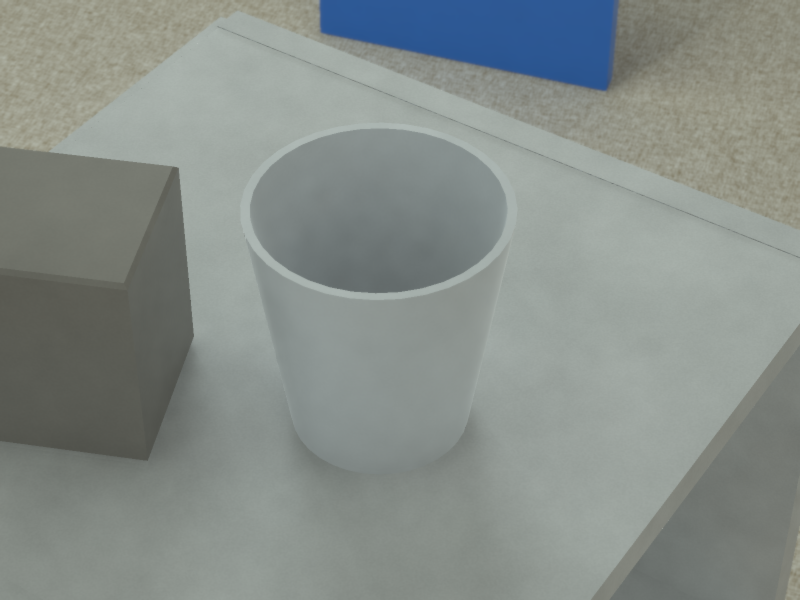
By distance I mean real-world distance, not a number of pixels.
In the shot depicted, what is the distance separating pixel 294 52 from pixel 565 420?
0.233 m

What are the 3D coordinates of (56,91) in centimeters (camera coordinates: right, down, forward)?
(-49.7, -30.2, 294.4)

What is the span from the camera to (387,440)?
65.0 cm

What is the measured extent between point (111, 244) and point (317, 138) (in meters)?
0.075

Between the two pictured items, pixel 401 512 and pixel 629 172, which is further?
pixel 629 172

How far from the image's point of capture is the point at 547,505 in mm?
655

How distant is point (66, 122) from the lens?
9.480 feet

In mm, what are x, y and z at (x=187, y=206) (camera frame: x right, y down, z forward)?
(-80, -35, 766)

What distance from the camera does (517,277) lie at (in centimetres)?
73.7

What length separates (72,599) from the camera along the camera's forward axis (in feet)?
2.053

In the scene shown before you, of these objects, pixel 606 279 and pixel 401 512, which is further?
pixel 606 279

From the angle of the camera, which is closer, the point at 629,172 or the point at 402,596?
the point at 402,596

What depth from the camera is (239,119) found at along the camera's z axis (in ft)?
2.644

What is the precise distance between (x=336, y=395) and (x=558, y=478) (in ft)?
0.269

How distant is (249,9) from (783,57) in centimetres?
80.6

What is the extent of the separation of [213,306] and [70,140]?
0.115 metres

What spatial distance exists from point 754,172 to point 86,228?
225.6 centimetres

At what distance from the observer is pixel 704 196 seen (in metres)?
0.770

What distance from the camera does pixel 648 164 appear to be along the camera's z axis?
282.1 centimetres

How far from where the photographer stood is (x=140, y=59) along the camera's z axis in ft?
9.853

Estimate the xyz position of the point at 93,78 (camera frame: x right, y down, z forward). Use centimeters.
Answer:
(-44.7, -32.3, 296.8)
